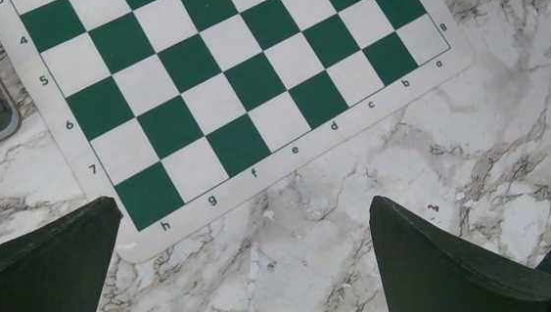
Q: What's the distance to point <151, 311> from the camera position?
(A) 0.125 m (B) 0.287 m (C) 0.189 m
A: B
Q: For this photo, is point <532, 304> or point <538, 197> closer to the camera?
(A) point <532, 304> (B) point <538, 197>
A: A
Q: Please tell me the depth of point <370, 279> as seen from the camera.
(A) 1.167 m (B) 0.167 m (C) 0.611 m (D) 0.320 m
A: D
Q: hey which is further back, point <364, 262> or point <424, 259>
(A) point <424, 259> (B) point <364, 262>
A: B
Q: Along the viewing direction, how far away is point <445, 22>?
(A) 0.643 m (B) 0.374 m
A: B
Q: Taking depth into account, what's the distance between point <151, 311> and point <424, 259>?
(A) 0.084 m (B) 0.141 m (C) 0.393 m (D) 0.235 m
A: D
